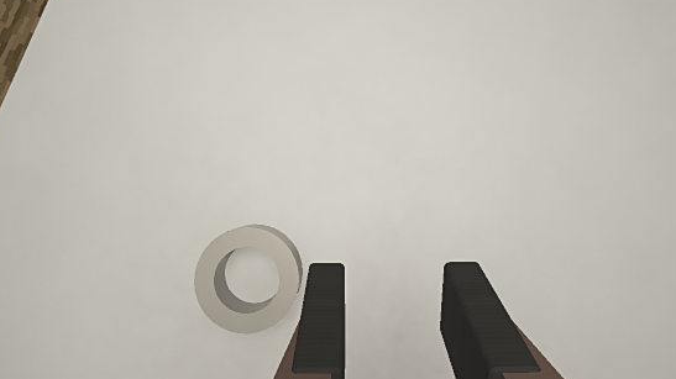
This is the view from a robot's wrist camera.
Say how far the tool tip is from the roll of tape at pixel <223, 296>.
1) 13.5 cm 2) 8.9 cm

1

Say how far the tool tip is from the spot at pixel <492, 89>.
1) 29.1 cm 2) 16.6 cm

2

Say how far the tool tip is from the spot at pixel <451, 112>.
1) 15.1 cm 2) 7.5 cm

1

